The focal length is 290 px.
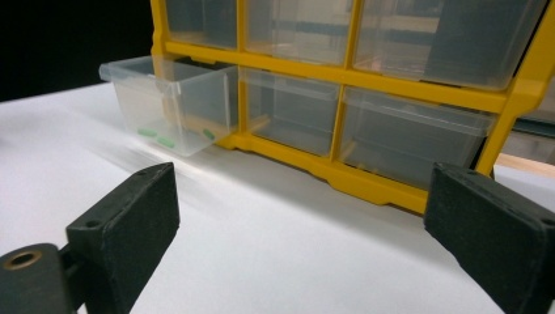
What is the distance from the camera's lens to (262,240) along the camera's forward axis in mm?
230

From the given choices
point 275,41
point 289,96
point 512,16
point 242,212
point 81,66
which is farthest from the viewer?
point 81,66

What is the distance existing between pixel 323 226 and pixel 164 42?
29.6 cm

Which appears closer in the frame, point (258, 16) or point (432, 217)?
point (432, 217)

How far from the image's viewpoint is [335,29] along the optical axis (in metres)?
0.247

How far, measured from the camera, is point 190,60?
1.166ft

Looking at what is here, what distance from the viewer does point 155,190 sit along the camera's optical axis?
3.24 inches

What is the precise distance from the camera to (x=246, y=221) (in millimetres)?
248

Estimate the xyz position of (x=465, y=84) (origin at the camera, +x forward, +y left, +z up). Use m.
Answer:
(0.208, -0.138, 0.053)

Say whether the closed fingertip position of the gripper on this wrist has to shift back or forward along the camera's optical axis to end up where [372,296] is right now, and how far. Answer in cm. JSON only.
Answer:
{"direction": "forward", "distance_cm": 7.5}

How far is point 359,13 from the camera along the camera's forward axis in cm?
23.2

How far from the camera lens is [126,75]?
0.279 metres

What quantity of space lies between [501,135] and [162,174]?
0.736 ft

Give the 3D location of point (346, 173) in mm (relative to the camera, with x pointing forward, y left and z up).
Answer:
(279, -68, -16)

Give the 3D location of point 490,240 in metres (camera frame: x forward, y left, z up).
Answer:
(0.072, -0.054, -0.021)

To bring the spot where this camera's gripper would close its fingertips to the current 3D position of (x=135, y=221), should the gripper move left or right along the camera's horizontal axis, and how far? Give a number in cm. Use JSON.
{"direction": "left", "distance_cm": 4.5}

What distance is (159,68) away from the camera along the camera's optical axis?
0.353m

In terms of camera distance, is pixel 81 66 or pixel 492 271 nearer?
pixel 492 271

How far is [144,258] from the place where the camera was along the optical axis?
76 millimetres

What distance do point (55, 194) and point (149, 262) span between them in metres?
0.266

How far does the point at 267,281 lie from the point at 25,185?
0.271m

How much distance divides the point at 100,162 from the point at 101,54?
35.00 inches

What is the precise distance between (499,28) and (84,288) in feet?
0.838

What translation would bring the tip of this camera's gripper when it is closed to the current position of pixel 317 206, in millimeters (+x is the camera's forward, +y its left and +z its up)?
(157, -29, -40)

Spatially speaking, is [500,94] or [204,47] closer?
[500,94]

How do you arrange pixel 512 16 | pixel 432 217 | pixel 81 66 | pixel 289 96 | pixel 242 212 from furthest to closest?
1. pixel 81 66
2. pixel 289 96
3. pixel 242 212
4. pixel 512 16
5. pixel 432 217

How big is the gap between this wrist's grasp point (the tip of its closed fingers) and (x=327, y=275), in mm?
122
